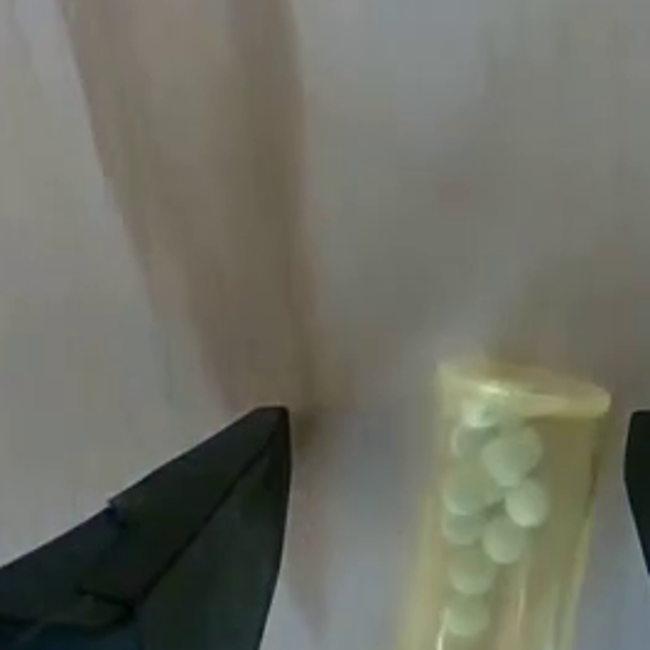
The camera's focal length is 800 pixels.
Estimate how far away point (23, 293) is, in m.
0.111
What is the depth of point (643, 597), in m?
0.127
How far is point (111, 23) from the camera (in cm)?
10.7
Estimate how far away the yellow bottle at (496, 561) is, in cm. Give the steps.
True span ≈ 2.6 cm
Edge pixels: (418, 550), (582, 575)
Span in the image = √((582 − 418)² + (575 − 550)²) = 166 px
Depth = focal length × true span ÷ span in the image = 800 × 2.6 ÷ 166 = 12.5 cm
